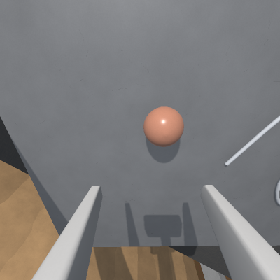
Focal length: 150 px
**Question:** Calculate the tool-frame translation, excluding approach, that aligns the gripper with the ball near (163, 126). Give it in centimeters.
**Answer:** right by 1.2 cm / up by 3.4 cm

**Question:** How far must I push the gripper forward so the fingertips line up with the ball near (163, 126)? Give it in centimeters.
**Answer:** 4.3 cm

